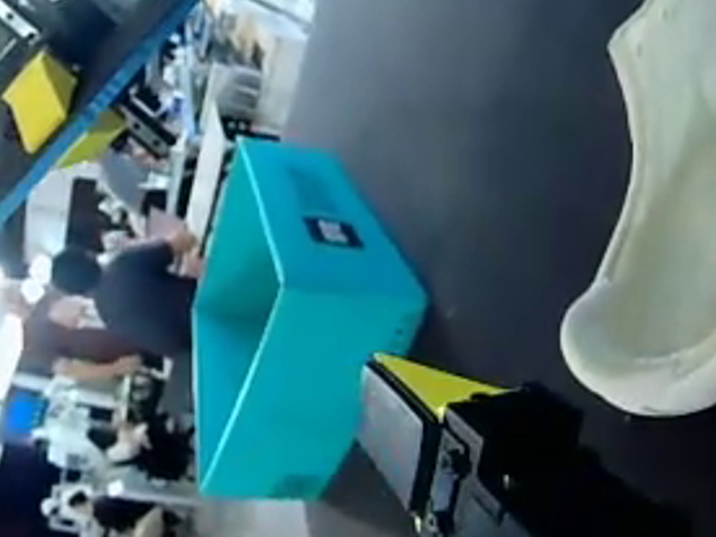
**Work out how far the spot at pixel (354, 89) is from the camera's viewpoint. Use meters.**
Approx. 0.722 m.

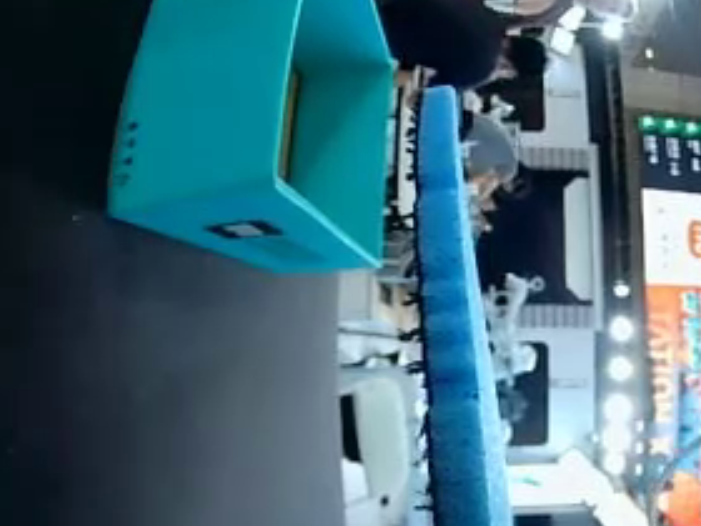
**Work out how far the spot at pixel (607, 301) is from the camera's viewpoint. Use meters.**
Approx. 5.927 m.

